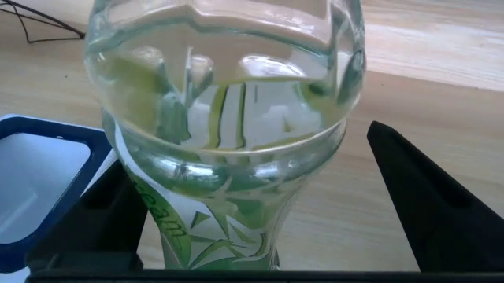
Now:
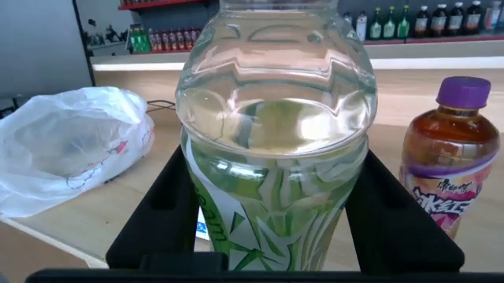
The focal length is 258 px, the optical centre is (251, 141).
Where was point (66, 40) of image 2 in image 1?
out of view
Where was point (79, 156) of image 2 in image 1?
out of view
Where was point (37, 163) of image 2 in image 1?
out of view
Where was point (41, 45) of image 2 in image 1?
out of view
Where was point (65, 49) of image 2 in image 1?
out of view
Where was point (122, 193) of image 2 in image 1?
out of view
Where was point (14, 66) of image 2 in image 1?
out of view
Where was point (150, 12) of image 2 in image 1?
out of view
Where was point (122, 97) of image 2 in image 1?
out of view
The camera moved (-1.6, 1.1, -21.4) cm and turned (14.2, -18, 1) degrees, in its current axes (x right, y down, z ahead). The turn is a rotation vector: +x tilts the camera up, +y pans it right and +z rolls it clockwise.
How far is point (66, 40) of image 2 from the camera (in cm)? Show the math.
Same point in image 1: out of view, so can't triangulate
Depth ≈ 75.9 cm
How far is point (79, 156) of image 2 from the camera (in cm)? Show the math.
Same point in image 1: out of view, so can't triangulate
Depth ≈ 63.7 cm
